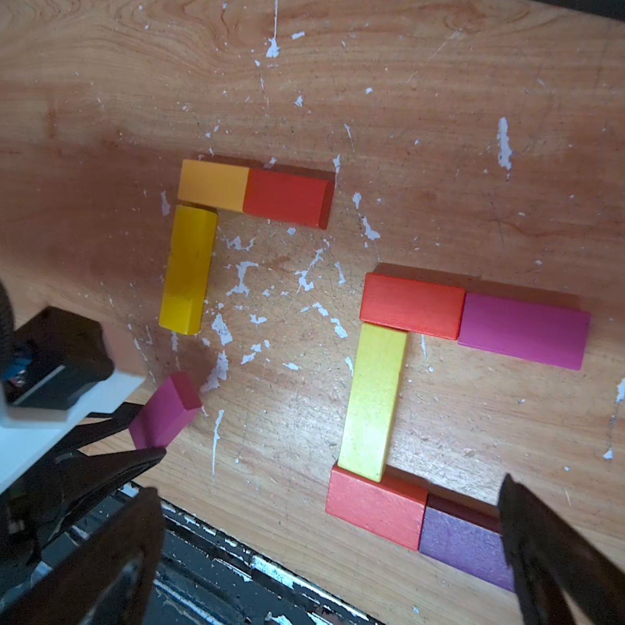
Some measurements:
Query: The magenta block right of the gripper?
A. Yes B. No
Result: B. No
